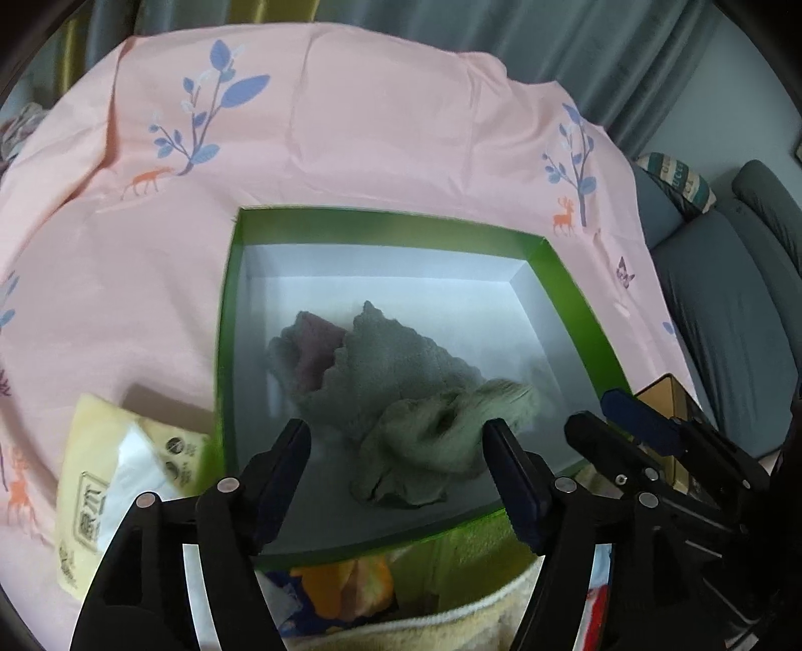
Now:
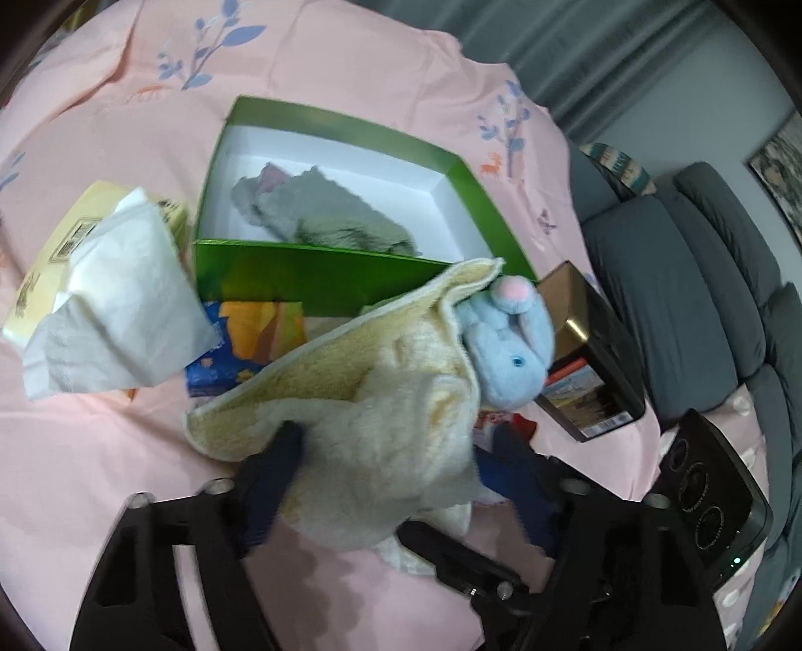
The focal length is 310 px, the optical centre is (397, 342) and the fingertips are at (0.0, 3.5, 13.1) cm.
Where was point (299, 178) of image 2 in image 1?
[348, 333]
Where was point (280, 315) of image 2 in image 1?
[360, 568]
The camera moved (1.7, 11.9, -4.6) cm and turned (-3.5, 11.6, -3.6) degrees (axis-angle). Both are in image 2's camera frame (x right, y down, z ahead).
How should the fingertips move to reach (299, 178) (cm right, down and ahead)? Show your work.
Match in image 1: (348, 333)
Lens distortion: too large to triangulate
Estimated depth ≈ 22.1 cm
Right of the camera ≈ -8.1 cm
Down from the camera ≈ -13.6 cm
Offset = (right, down, depth) - fingertips = (-8.1, -13.6, 22.1) - (0.0, 3.5, 13.1) = (-8.1, -17.1, 9.0) cm
Is that point where the fingertips would close? no
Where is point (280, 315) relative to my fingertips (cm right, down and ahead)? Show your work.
Match in image 1: (360, 568)
Lens distortion: too large to triangulate
Estimated depth ≈ 17.3 cm
Right of the camera ≈ -6.9 cm
Down from the camera ≈ -1.6 cm
Offset = (right, down, depth) - fingertips = (-6.9, -1.6, 17.3) - (0.0, 3.5, 13.1) = (-6.9, -5.1, 4.2) cm
Is that point where the fingertips would close? no
